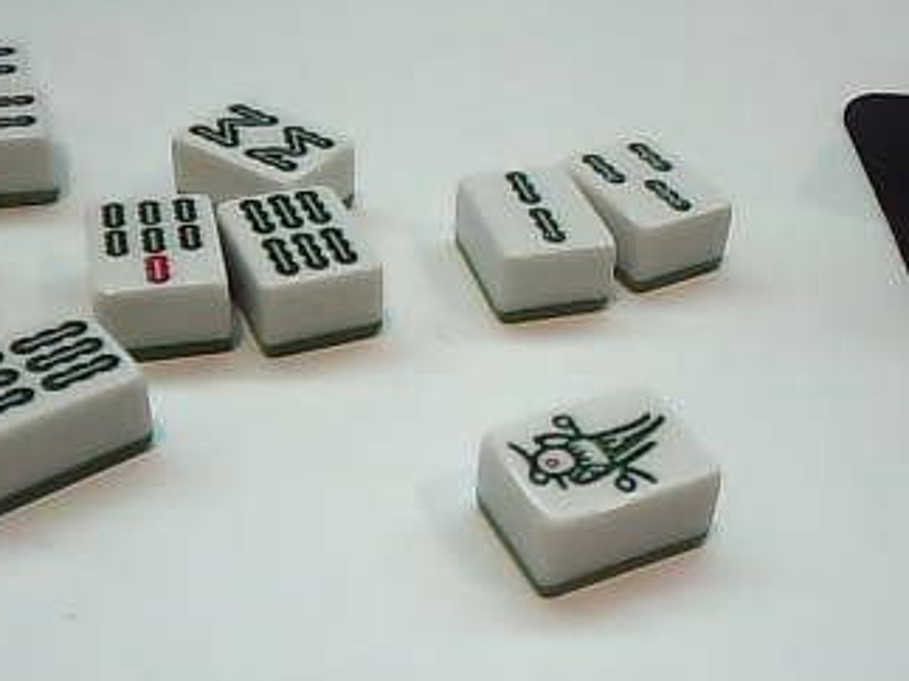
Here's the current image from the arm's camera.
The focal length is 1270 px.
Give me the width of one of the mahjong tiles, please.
That'd be about 4.9 cm.
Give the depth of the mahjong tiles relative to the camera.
26.4 cm from the camera.
